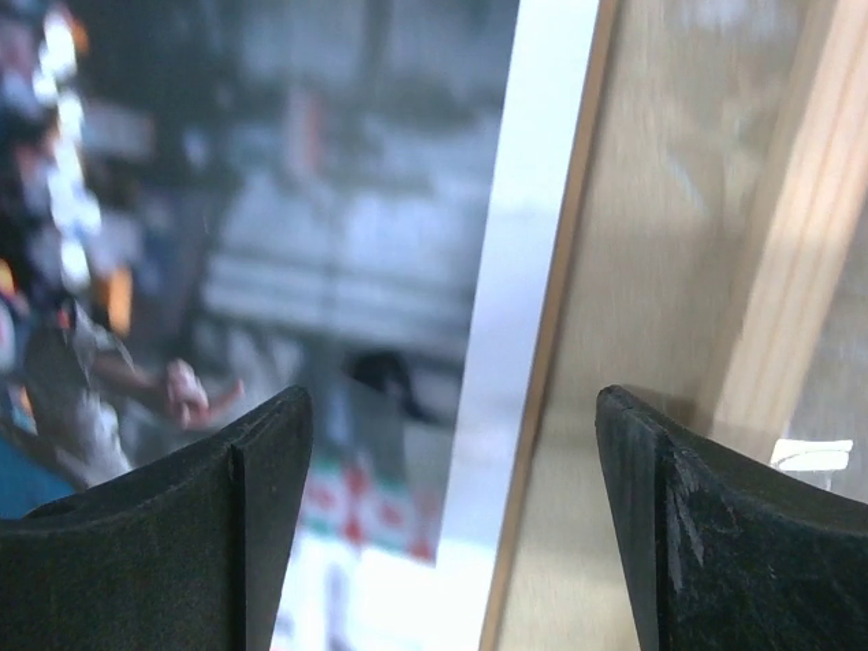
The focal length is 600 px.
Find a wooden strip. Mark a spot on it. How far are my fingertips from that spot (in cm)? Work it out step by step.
Where the fingertips would meet: at (454, 399), depth ~ 15.0 cm
Wooden strip: at (861, 33), depth ~ 11.9 cm
Forward = object depth - fingertip depth = 11.9 - 15.0 = -3.1 cm
Right of the fingertips ~ 8.3 cm
Down from the fingertips ~ -7.7 cm
Total distance = sqrt(forward**2 + right**2 + down**2) = sqrt((-3.1)**2 + 8.3**2 + (-7.7)**2) = 11.7 cm
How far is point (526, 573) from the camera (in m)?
0.17
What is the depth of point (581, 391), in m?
0.15
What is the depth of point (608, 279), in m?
0.14
